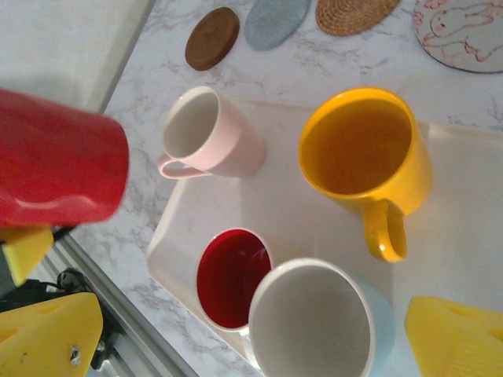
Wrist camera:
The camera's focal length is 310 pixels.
Along the approach vector, what's the offset from the TCP to the red cup located at (55, 157) in centimeters? Roughly is fine. Reply in plain English.
10 centimeters or so.
Check: the red cup located at (55, 157) lies to the left of the end effector? Write 1 for yes and 0 for no.
1
Operator here: in the gripper camera, should I jog up or down to aim at the red cup located at (55, 157)? Reply in plain English.
Up, in the image.
